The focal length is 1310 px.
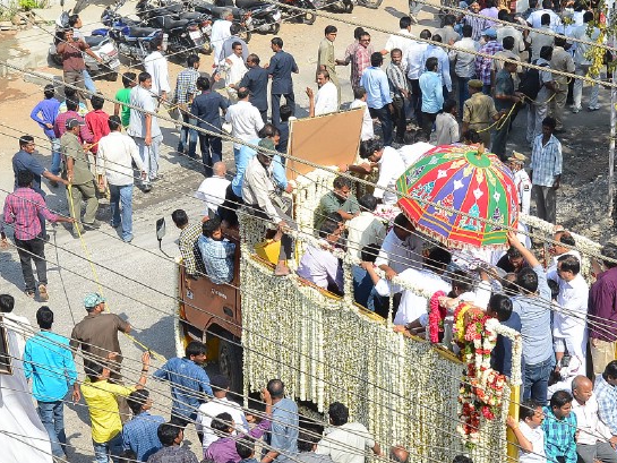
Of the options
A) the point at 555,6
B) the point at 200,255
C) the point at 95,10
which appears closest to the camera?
the point at 200,255

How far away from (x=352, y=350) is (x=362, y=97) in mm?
5610

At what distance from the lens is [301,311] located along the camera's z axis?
11.4 meters

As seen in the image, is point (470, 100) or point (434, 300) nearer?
point (434, 300)

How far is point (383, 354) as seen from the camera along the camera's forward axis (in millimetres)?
10618

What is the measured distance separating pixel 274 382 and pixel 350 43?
1296 cm

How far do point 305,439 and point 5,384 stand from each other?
94.1 inches

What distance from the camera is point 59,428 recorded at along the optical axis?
38.3ft

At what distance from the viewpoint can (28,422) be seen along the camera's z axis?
34.8ft

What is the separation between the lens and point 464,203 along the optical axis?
1085 cm

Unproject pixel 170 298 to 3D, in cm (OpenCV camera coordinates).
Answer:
(-149, 73, 1440)

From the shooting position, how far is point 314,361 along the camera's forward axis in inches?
451

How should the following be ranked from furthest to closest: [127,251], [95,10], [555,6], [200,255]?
[95,10] → [555,6] → [127,251] → [200,255]

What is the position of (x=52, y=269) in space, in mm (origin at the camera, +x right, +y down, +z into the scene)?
(-2858, 439, 15034)

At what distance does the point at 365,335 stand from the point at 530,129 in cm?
703

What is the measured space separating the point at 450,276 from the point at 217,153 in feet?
22.1

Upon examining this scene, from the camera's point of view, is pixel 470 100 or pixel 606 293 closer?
pixel 606 293

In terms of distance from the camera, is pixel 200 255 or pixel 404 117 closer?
pixel 200 255

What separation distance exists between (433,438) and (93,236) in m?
6.82

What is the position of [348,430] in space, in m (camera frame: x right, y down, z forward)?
(0.30, 1.53, 9.98)

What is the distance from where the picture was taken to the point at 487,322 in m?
9.61

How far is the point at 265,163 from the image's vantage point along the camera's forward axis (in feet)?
45.9

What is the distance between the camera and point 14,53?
21.6m
